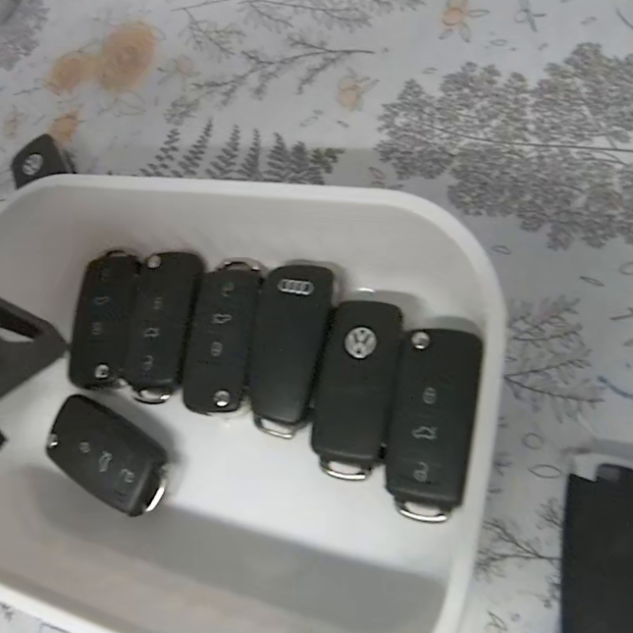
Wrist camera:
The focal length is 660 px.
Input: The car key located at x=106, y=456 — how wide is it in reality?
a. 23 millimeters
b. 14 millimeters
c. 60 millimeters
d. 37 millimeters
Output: d.
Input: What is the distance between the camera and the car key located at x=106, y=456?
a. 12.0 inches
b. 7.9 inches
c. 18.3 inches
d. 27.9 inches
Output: a.
